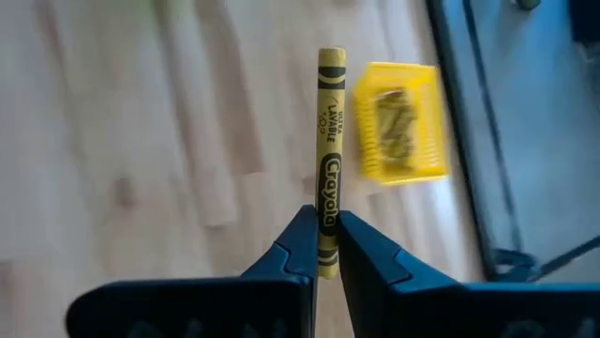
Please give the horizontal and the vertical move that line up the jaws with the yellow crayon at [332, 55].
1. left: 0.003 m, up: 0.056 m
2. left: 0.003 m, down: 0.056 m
1. left: 0.003 m, up: 0.056 m
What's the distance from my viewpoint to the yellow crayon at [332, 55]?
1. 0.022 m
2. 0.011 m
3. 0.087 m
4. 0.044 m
3. 0.087 m
